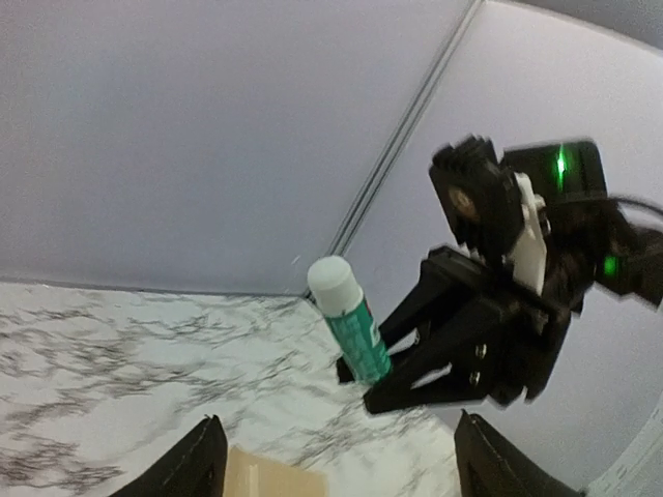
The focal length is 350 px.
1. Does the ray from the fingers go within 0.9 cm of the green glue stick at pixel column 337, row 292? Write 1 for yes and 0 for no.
0
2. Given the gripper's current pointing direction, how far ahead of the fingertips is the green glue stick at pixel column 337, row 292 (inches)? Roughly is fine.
2 in more.
